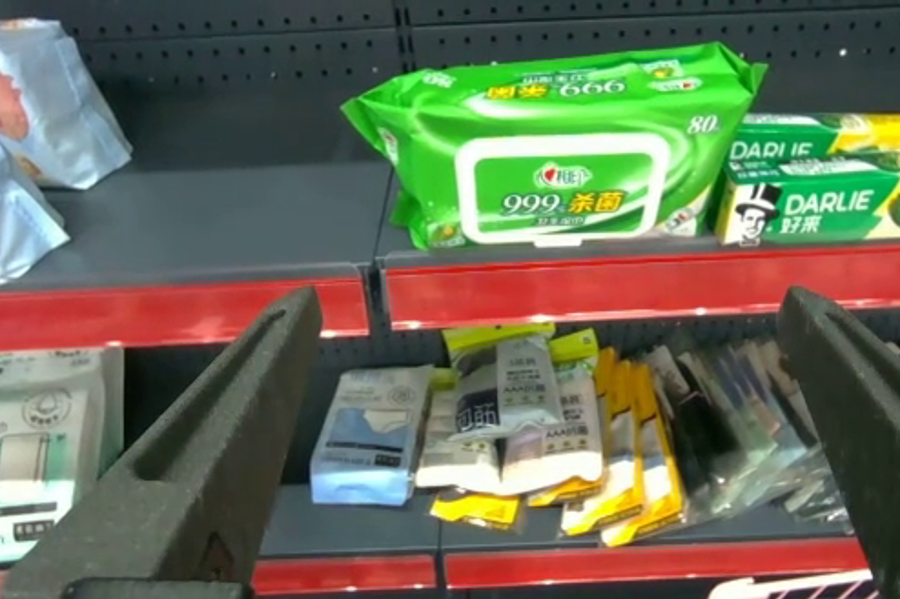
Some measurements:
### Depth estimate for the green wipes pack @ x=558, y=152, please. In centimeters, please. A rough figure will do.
About 31 cm from the camera.

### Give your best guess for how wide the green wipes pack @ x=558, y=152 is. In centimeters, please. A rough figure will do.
Best guess: 11 cm.

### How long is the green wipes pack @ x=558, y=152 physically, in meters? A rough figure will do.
It's about 0.18 m long.

